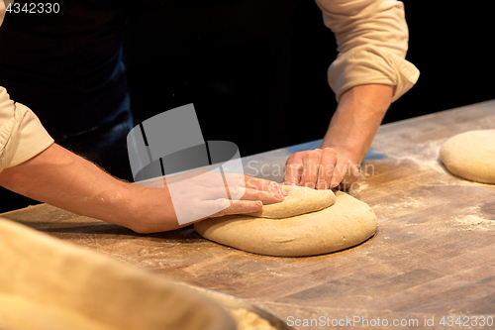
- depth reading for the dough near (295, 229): 97.5 cm
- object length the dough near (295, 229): 23.5 cm
